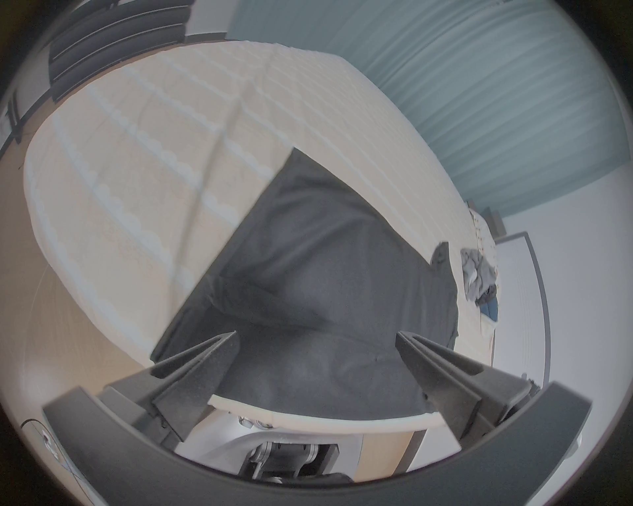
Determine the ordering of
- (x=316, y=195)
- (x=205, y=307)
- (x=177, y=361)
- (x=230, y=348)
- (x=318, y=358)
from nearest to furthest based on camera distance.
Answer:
(x=177, y=361)
(x=230, y=348)
(x=205, y=307)
(x=318, y=358)
(x=316, y=195)

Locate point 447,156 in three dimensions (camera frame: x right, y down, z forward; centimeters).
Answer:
(113.3, -83.1, 110.4)

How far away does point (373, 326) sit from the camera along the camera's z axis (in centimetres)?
22.7

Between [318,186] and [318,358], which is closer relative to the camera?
[318,358]

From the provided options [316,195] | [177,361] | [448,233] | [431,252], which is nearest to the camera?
[177,361]

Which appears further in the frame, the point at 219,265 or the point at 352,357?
the point at 352,357

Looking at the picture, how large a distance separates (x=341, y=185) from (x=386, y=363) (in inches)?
11.10

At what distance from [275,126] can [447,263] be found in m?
0.558

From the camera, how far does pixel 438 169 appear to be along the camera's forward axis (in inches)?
30.65

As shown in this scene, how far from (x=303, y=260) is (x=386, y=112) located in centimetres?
82.5

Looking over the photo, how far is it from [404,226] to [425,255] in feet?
0.339

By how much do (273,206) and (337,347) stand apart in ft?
0.600

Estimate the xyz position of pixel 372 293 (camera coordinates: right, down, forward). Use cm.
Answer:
(8.4, 6.0, 24.1)

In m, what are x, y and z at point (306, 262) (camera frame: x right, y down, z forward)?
(-0.011, 0.010, 0.196)

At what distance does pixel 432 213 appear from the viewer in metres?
0.480

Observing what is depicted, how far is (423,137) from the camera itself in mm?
1092

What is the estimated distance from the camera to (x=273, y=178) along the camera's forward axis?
20.4 cm

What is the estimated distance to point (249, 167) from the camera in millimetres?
191

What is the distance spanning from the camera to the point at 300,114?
0.269m

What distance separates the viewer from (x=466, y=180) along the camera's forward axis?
3.869 ft

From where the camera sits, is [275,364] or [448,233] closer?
[275,364]

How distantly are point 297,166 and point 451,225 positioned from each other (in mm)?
712

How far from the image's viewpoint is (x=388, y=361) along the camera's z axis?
225mm
